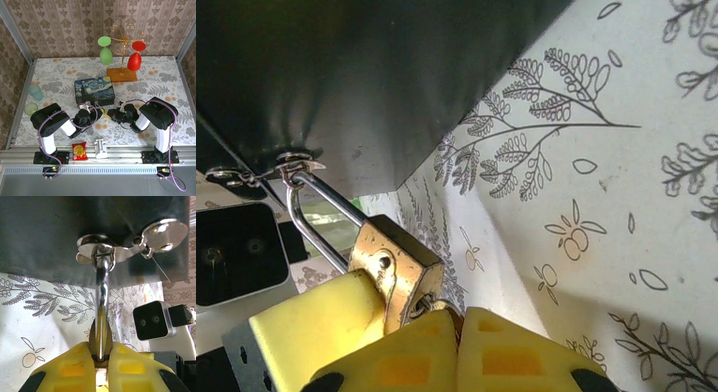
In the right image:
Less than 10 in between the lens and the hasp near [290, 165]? Yes.
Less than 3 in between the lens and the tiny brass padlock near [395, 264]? No.
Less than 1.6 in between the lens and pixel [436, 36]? No.
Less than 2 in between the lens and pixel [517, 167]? No.
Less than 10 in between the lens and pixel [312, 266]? No.
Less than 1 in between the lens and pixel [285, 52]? No.
